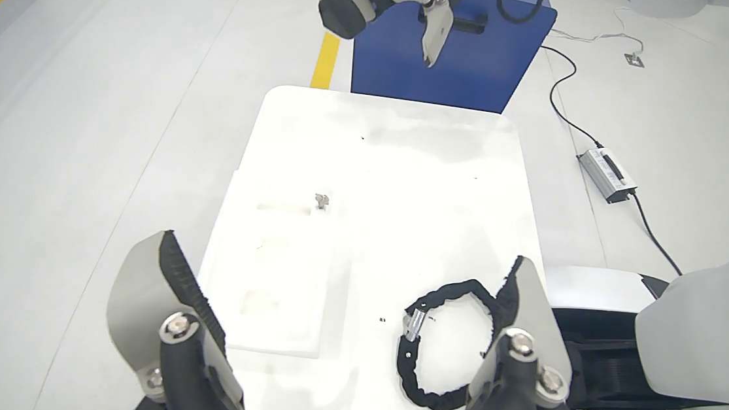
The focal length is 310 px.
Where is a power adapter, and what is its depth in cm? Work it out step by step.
Pixel: (615, 185)
Edges: (590, 149), (626, 199)
Size in the image = sqrt((626 - 590)^2 + (199 - 149)^2) = 62 px
Real size: about 28.7 cm
Depth = focal length * real size / size in the image = 310 * 28.7 / 62 = 143.5 cm
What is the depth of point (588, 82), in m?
1.845
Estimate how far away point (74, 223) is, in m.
1.205
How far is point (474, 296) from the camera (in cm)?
52.8
